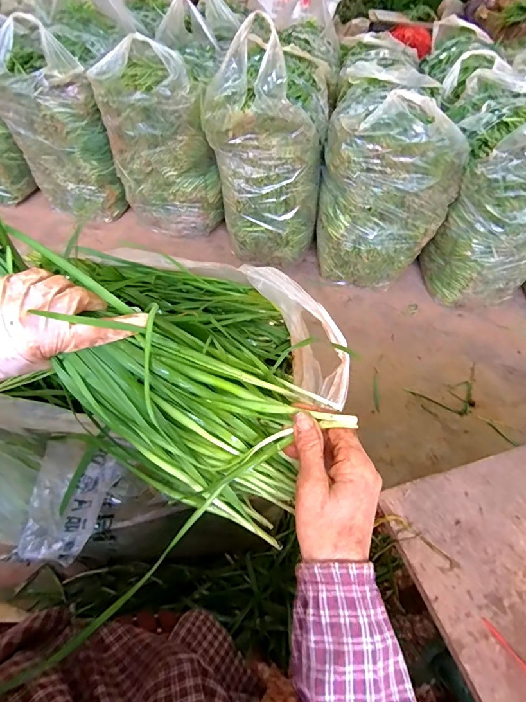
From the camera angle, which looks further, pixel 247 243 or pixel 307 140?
pixel 247 243

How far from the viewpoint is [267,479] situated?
1.157 feet

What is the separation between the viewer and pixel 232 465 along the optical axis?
330 millimetres

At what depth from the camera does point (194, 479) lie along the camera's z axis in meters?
0.342

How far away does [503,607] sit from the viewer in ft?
1.316

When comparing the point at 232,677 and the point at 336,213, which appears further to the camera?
the point at 336,213

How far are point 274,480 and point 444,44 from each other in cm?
177.9

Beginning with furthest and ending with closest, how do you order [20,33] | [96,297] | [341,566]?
[20,33] > [96,297] > [341,566]

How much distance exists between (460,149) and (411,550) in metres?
0.909

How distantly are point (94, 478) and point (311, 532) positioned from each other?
0.958 ft

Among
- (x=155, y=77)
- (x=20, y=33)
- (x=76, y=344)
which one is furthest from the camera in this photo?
(x=20, y=33)

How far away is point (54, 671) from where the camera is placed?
35.3 centimetres

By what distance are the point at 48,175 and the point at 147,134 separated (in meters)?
0.424

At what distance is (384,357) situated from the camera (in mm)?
1066

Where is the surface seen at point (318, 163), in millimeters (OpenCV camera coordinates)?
(163, -549, 1093)

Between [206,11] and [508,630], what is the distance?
5.544 ft

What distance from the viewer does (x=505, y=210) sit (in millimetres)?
957

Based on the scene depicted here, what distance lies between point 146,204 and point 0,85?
0.486 metres

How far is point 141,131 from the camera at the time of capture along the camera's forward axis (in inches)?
41.25

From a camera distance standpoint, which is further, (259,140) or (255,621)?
(259,140)

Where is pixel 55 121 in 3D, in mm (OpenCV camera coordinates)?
(-608, -673, 1061)

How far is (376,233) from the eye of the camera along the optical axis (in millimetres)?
1066

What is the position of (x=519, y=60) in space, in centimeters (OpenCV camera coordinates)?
(97.0, -110.1, 141.8)
